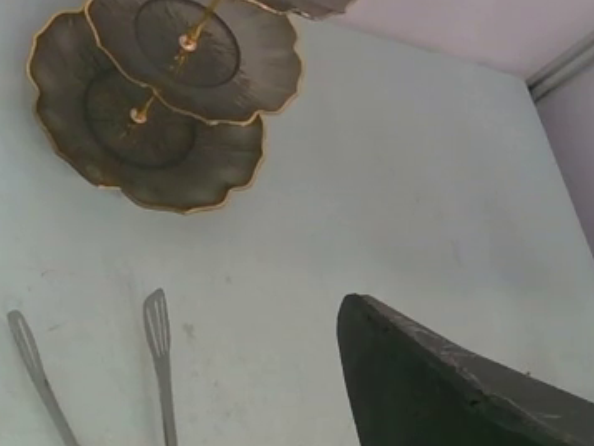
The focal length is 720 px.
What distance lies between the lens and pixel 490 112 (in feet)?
3.46

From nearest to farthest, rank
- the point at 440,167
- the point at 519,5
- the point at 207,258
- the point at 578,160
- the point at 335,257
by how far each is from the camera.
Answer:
1. the point at 207,258
2. the point at 335,257
3. the point at 440,167
4. the point at 519,5
5. the point at 578,160

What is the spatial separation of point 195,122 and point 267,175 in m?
0.10

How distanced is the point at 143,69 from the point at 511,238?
0.56 m

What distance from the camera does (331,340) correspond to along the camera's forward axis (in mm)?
717

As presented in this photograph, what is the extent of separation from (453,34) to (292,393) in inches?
23.38

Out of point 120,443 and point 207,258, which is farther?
point 207,258

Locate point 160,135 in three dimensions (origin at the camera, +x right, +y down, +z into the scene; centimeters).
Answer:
(-13.7, -8.7, 70.4)

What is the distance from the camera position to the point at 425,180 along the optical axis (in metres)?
0.91

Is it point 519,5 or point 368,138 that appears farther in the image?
point 519,5

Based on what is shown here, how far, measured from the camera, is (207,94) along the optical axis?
23.00 inches

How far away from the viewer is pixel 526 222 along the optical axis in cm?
98.4

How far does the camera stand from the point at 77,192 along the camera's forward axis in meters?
0.62

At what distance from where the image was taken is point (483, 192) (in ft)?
3.16

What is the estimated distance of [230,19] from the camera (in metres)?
0.64

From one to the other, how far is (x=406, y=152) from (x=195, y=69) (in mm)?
387

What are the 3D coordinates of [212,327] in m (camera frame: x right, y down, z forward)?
(-0.078, 0.094, 0.645)
